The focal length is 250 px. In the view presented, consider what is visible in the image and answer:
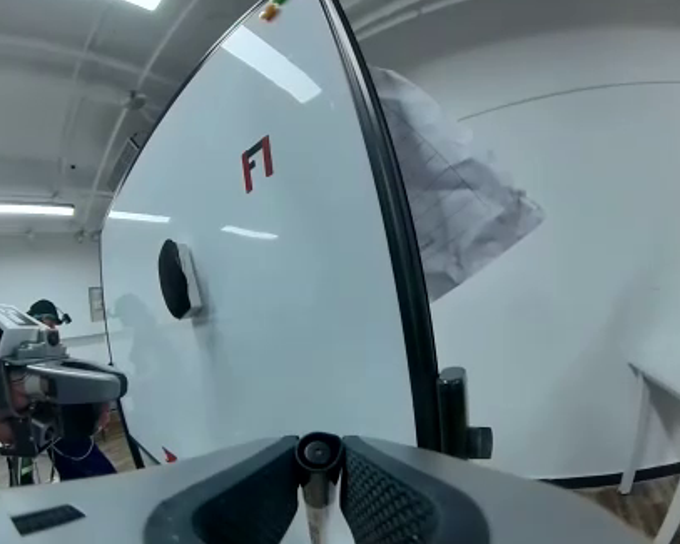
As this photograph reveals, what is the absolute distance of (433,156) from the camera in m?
0.209

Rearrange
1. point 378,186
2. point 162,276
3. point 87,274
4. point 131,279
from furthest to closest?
point 87,274 → point 131,279 → point 162,276 → point 378,186

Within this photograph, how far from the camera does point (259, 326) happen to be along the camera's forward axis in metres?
0.272

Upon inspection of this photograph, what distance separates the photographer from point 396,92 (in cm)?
22.1

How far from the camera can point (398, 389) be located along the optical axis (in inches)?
7.36

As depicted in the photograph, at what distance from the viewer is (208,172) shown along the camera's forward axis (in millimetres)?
342

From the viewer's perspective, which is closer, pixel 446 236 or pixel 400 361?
pixel 400 361

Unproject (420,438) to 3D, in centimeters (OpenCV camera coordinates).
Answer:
(6.7, 13.0, 17.0)

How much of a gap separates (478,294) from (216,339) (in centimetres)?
33.0

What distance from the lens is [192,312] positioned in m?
0.337

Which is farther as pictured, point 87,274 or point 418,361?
point 87,274

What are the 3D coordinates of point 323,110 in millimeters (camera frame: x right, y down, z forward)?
(-14, -163, 240)

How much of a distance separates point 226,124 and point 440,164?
0.296 m

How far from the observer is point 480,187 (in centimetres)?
19.6

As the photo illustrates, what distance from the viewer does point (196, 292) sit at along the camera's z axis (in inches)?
13.00

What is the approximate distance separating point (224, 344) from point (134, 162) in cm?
65.4

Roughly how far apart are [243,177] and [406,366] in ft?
0.921

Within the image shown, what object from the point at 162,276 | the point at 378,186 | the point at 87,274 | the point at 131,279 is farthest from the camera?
the point at 87,274

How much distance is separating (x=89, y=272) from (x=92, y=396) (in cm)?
400.3

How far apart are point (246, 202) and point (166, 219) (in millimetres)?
250

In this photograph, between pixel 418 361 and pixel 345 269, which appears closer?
pixel 418 361

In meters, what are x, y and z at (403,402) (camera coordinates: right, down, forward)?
(0.053, 0.104, 0.184)

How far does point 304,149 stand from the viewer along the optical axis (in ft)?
0.816
